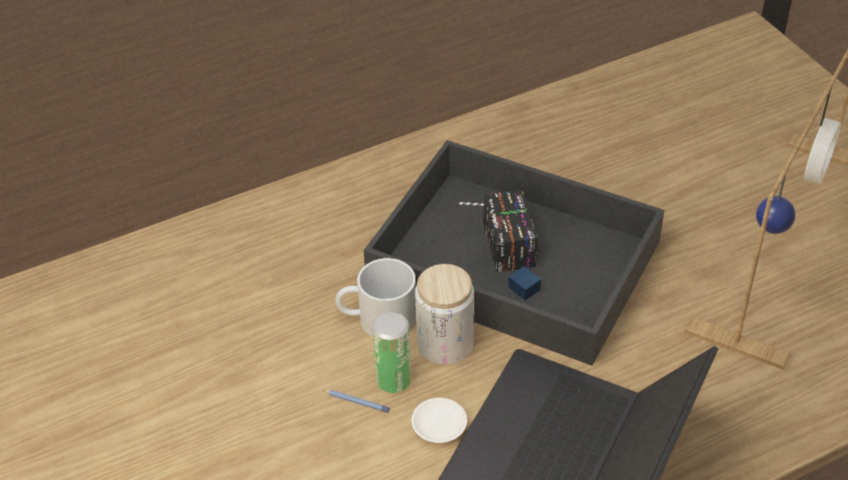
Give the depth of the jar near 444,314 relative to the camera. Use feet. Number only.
6.4
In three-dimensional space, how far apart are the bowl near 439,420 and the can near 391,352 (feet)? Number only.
0.4
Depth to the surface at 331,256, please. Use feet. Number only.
7.3
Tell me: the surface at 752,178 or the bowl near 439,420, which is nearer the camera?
bowl near 439,420
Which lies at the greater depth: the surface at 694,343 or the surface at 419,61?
surface at 419,61
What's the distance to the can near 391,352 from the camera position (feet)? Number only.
6.3
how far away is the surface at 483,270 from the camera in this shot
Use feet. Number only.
7.1
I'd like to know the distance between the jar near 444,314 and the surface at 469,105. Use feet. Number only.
6.3
